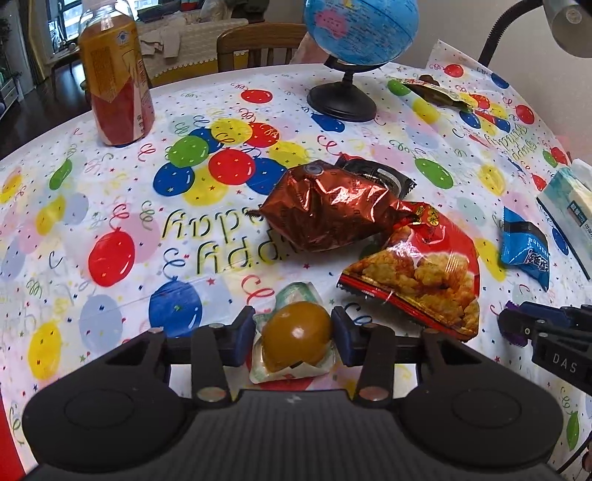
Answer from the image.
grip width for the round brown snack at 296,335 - 3.6 cm
